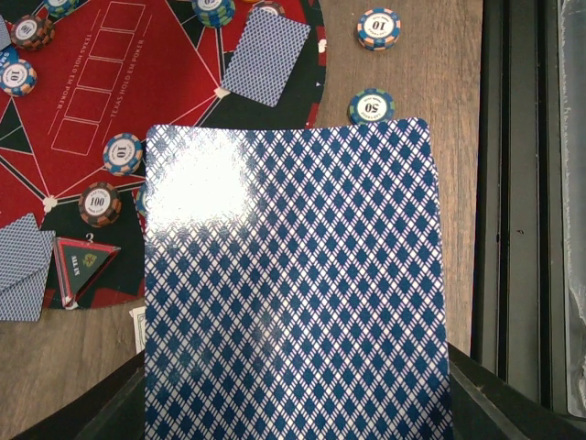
Input: I'd like to know how much farther pixel (416, 98) is than pixel (284, 307) from where the camera is. Answer in a sentence.
Output: Pixel (416, 98) sits deeper in the scene than pixel (284, 307), by 10.0 inches.
Input: Say the depth of pixel (295, 362). Answer in a sentence.
Output: Measured from the camera, pixel (295, 362) is 2.8 inches away.
Input: Depth reading at pixel (205, 169)? Answer in a sentence.
Output: Pixel (205, 169) appears at a camera distance of 3.0 inches.
Input: If you measured from the camera, how much farther would pixel (289, 126) be than pixel (177, 264)? Answer in a sentence.
Output: Compared with pixel (177, 264), pixel (289, 126) is farther from the lens by 10.4 inches.
Input: What depth does the camera see pixel (292, 322) at? Answer in a sentence.
Output: The distance from the camera to pixel (292, 322) is 2.8 inches.
